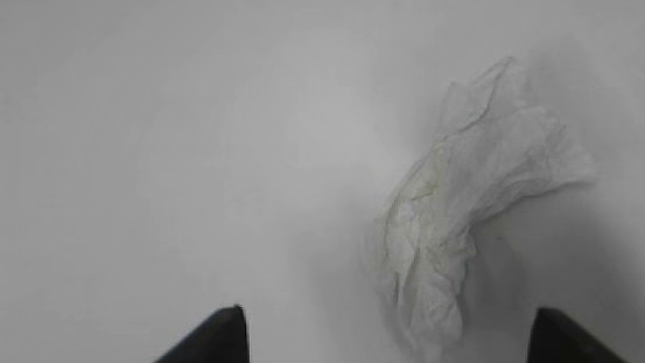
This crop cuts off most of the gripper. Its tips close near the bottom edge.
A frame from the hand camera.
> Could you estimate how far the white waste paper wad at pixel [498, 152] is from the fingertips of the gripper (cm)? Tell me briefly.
13.5 centimeters away.
